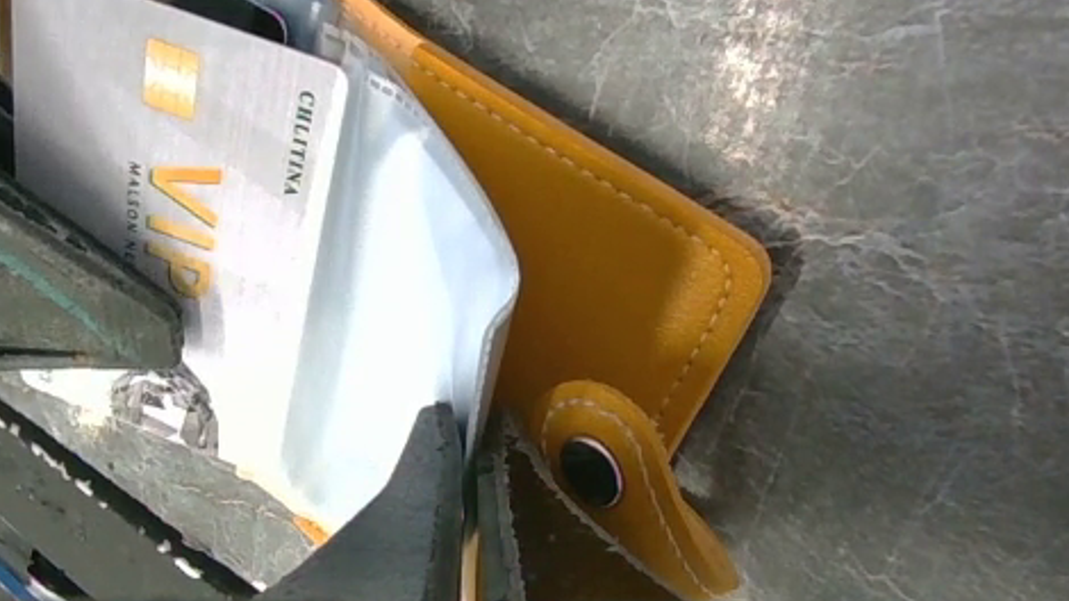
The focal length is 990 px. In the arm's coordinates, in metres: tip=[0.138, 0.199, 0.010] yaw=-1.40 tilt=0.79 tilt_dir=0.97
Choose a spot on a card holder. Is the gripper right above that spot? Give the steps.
Card holder: at (642, 272)
Where the gripper would land: (508, 405)
Error right in the image ≈ 0.024 m
Error up in the image ≈ 0.028 m
Image right, in the arm's axes = (cos(yaw), sin(yaw)) = (cos(-1.40), sin(-1.40)) = (0.170, -0.985)
Image up, in the arm's axes = (-sin(yaw), cos(yaw)) = (0.985, 0.170)
Move = error right × image right + error up × image up = 0.024 × (0.170, -0.985) + 0.028 × (0.985, 0.170) = (0.032, -0.019) m
Target = tip + move = (0.138, 0.199) + (0.032, -0.019) = (0.170, 0.180) m
Distance to move = √(0.032² + (-0.019)²) = 0.037 m
Lined up (within 0.02 m)? 0.037 ≥ 0.02, so no
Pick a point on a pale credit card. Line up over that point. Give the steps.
Pale credit card: at (180, 117)
Where the gripper would land: (508, 405)
Error right in the image ≈ -0.048 m
Error up in the image ≈ 0.043 m
Image right, in the arm's axes = (cos(yaw), sin(yaw)) = (cos(-1.40), sin(-1.40)) = (0.170, -0.985)
Image up, in the arm's axes = (-sin(yaw), cos(yaw)) = (0.985, 0.170)
Move = error right × image right + error up × image up = -0.048 × (0.170, -0.985) + 0.043 × (0.985, 0.170) = (0.034, 0.055) m
Target = tip + move = (0.138, 0.199) + (0.034, 0.055) = (0.172, 0.254) m
Distance to move = √(0.034² + 0.055²) = 0.065 m
Lined up to begin with (within 0.02 m)? 0.065 ≥ 0.02, so no
